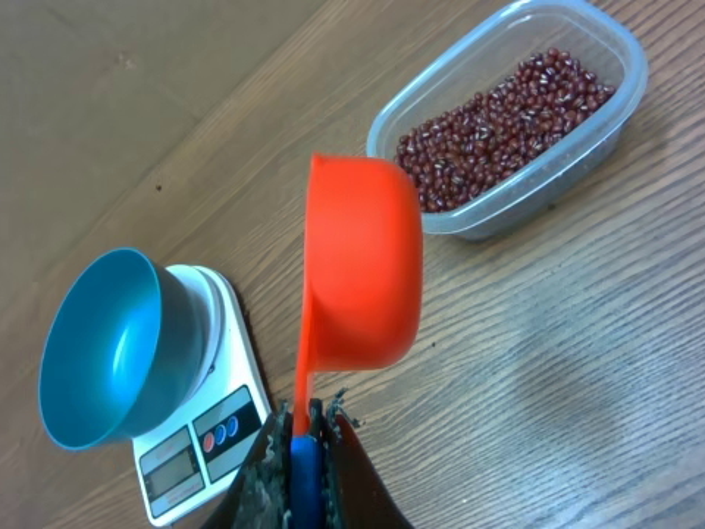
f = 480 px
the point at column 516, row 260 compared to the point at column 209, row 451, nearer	the point at column 516, row 260
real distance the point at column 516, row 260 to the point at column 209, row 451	11.2in
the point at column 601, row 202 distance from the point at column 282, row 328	10.3in
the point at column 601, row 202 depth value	12.5in
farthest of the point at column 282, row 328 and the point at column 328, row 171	the point at column 282, row 328
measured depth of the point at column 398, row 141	13.6in
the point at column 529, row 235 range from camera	13.1in
